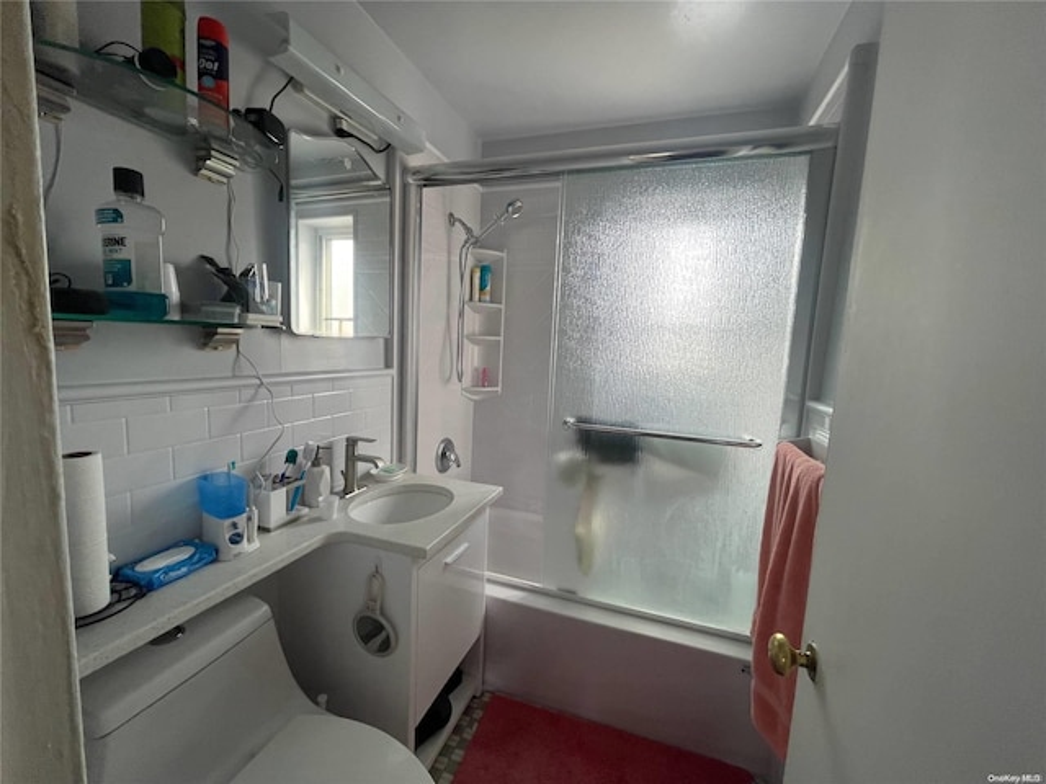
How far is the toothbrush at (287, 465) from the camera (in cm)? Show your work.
Opposite edges: (295, 448), (282, 483)
Physical span across the view ~ 10.4 cm
Apparent span = sqrt((295 - 282)**2 + (483 - 448)**2) = 37 px
Focal length ~ 420 px
Distance from the camera = focal length * physical span / apparent span = 420 * 10.4 / 37 = 118.1 cm
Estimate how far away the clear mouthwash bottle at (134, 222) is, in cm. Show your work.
Opposite edges: (128, 167), (128, 291)
Physical span across the view ~ 23.5 cm
Apparent span = 291 - 167 = 124 px
Distance from the camera = focal length * physical span / apparent span = 420 * 23.5 / 124 = 79.6 cm
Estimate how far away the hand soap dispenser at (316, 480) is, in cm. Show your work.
Opposite edges: (320, 446), (315, 508)
Physical span across the view ~ 18.2 cm
Apparent span = sqrt((320 - 315)**2 + (508 - 446)**2) = 62 px
Distance from the camera = focal length * physical span / apparent span = 420 * 18.2 / 62 = 123.3 cm
